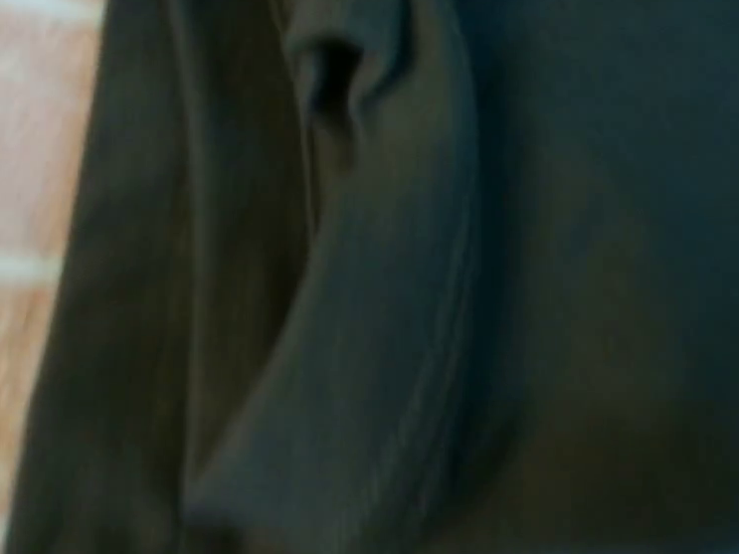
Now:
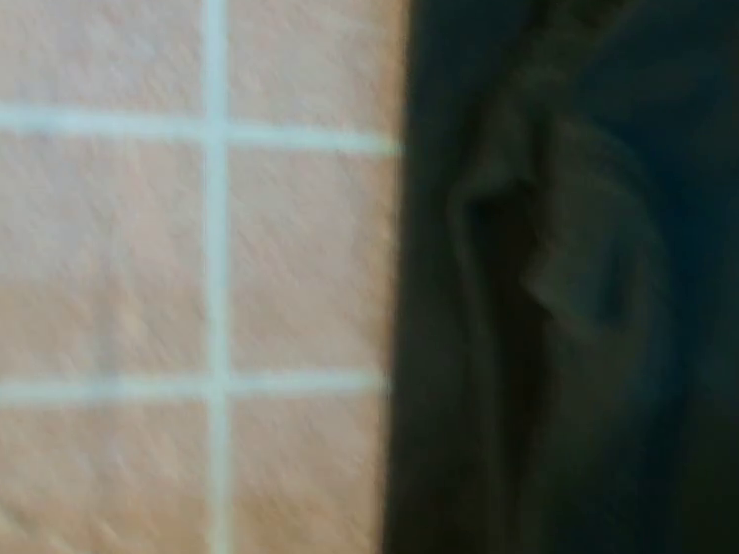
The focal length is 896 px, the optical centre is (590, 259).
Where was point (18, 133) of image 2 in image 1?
out of view
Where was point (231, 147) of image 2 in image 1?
out of view
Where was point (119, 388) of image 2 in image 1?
out of view
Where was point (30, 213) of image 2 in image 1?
out of view
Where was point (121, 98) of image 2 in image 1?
out of view
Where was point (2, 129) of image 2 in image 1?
out of view
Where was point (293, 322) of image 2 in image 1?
out of view
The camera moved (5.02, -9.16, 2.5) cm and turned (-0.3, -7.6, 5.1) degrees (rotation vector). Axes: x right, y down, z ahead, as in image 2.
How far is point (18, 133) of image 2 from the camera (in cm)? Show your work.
In image 1: out of view, so can't triangulate
Depth by eye ≈ 13.1 cm
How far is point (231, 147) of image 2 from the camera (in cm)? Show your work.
In image 1: out of view, so can't triangulate
Depth by eye ≈ 14.2 cm
